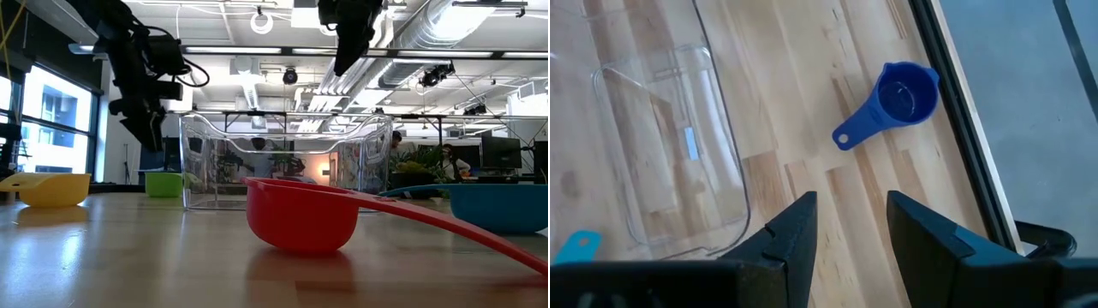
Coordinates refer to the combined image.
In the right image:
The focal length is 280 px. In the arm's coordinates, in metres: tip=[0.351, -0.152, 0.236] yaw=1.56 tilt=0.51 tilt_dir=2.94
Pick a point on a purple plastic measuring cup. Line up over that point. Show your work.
Purple plastic measuring cup: at (897, 102)
Spot straight below the gripper: (818, 196)
Offset right in the picture ≈ 0.105 m
Offset up in the picture ≈ 0.123 m
Picture right, in the arm's axes = (cos(yaw), sin(yaw)) = (cos(1.56), sin(1.56)) = (0.011, 1.000)
Picture up, in the arm's axes = (-sin(yaw), cos(yaw)) = (-1.000, 0.011)
Move = offset right × picture right + offset up × picture up = 0.105 × (0.011, 1.000) + 0.123 × (-1.000, 0.011) = (-0.122, 0.106) m
New position = tip + move = (0.351, -0.152) + (-0.122, 0.106) = (0.229, -0.046) m
Distance to move = √((-0.122)² + 0.106²) = 0.162 m
Lined up before the move (within 0.02 m)? 0.162 ≥ 0.02, so no
